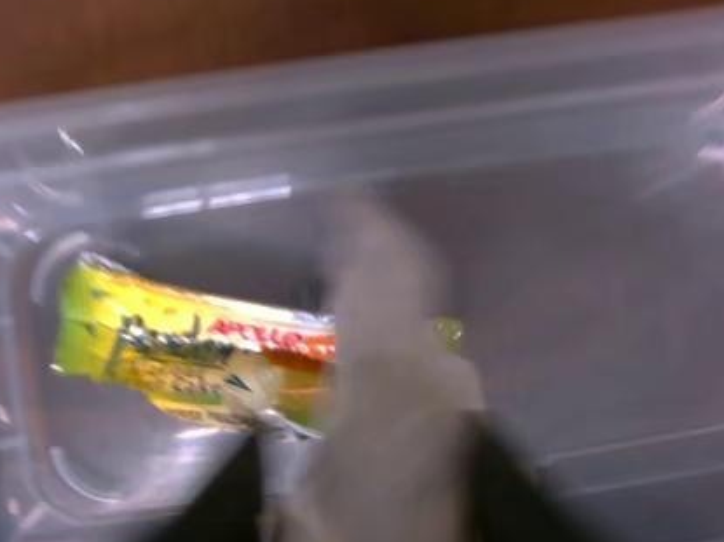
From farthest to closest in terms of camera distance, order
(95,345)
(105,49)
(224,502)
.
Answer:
(105,49), (95,345), (224,502)

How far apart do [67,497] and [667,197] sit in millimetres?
253

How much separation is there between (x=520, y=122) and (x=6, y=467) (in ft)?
0.758

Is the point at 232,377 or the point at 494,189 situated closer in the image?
the point at 232,377

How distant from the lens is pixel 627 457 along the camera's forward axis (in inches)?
8.71

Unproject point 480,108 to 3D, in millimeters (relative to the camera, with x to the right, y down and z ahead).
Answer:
(46, -64, 220)

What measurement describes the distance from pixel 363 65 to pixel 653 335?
15.5 cm

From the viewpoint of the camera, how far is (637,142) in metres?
0.221

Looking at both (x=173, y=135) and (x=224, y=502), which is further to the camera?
(x=173, y=135)

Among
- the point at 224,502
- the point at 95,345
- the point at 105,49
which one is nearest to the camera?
the point at 224,502

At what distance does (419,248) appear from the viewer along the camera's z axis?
217 mm

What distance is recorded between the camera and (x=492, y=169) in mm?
220

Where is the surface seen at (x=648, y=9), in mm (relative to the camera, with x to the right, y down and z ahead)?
(115, -106, 225)

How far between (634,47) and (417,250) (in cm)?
11.9

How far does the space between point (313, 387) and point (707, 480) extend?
160 millimetres

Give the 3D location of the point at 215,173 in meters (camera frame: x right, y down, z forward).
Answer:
(-0.056, -0.037, 0.215)

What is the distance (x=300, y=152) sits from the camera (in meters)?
0.217

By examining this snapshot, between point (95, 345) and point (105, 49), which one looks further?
point (105, 49)

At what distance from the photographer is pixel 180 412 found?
0.650 ft

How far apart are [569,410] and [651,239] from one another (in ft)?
0.243

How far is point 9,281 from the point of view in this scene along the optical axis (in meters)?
0.207

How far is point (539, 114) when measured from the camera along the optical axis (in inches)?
8.69

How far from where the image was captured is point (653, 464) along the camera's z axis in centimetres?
22.2
